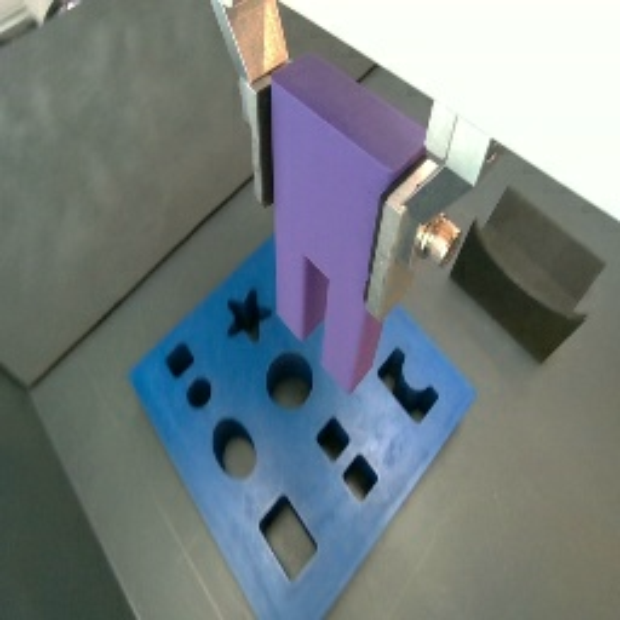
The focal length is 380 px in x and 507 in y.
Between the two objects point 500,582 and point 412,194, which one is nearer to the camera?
point 412,194

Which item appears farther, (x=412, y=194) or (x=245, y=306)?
(x=245, y=306)

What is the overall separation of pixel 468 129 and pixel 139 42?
17.08 inches

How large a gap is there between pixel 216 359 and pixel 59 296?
0.629 ft

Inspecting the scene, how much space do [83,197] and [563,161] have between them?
1.466 feet

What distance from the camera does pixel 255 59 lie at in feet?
0.43

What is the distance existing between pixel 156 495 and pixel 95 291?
18.5cm

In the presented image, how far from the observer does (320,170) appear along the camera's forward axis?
0.13 meters

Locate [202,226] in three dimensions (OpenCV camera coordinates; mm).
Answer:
(-127, -82, 478)

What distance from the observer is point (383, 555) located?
339 millimetres

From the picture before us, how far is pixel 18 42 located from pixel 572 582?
62.9cm

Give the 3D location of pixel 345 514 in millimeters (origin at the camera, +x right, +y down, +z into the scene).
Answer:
(34, 122, 305)

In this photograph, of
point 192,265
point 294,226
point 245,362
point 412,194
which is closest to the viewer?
point 412,194

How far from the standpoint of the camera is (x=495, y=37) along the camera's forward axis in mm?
65

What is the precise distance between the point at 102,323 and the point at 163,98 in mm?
206

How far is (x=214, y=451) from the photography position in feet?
1.08

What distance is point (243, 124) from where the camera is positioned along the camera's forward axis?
485 mm

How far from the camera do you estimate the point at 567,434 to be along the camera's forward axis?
1.228 ft

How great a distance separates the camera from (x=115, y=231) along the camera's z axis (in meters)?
0.42

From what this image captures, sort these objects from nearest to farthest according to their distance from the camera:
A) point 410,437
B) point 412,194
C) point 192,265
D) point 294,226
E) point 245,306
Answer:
point 412,194 < point 294,226 < point 410,437 < point 245,306 < point 192,265

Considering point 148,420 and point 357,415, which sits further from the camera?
point 148,420

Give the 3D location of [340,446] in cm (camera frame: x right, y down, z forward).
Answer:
(3.7, 9.8, 36.9)

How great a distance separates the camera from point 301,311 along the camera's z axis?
0.19 m
